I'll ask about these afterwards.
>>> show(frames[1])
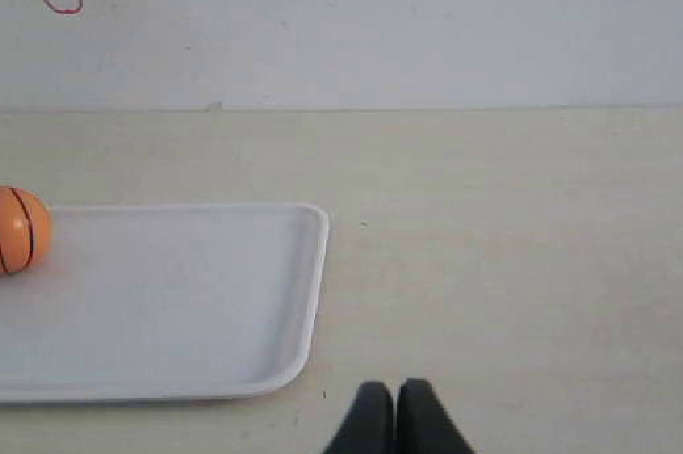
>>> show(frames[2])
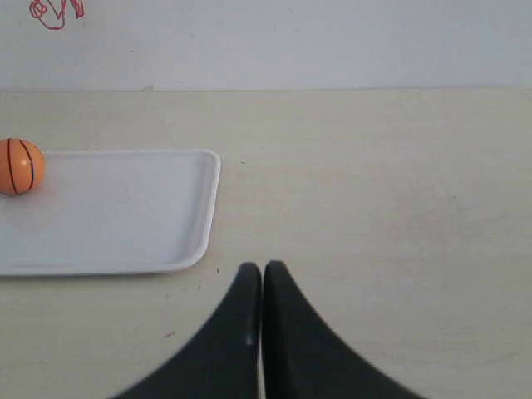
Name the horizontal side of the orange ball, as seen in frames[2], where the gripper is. right
